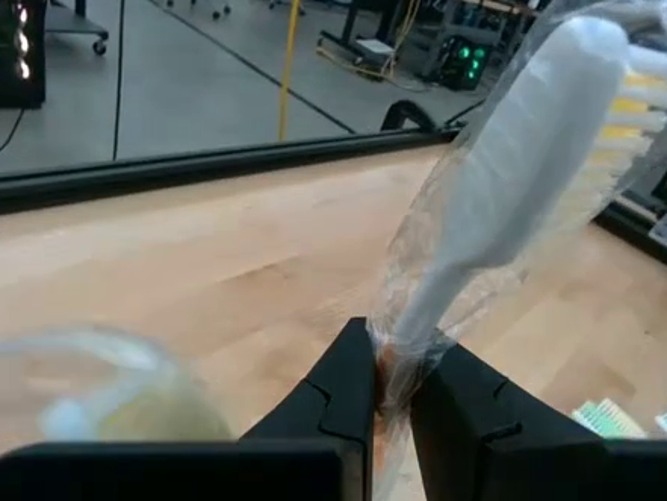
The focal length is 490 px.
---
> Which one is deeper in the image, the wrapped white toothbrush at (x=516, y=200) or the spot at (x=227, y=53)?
The spot at (x=227, y=53).
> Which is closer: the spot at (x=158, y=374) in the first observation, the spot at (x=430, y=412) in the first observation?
The spot at (x=430, y=412) in the first observation.
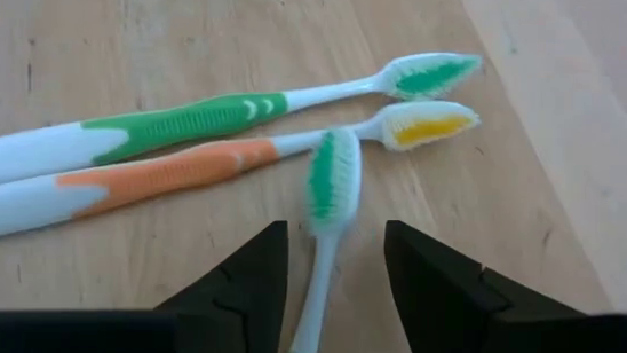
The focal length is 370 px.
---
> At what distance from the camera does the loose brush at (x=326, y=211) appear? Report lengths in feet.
0.3 ft.
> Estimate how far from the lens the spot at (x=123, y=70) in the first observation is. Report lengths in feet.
9.3 ft.
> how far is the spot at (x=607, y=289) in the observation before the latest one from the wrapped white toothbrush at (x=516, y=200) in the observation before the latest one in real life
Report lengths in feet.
1.6 ft.
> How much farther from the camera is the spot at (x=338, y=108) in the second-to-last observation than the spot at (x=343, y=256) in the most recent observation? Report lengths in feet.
10.8 ft.
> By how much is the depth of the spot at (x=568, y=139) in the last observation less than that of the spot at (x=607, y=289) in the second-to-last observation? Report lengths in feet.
1.1 ft.
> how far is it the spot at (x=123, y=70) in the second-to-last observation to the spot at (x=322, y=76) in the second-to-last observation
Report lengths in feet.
5.2 ft.
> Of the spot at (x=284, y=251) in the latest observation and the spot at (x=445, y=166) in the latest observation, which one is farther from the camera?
The spot at (x=445, y=166) in the latest observation.
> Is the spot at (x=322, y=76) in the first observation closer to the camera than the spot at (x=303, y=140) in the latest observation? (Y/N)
N.
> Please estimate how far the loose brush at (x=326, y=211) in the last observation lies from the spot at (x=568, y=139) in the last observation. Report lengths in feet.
0.3 ft.
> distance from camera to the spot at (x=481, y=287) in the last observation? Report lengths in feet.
0.2 ft.
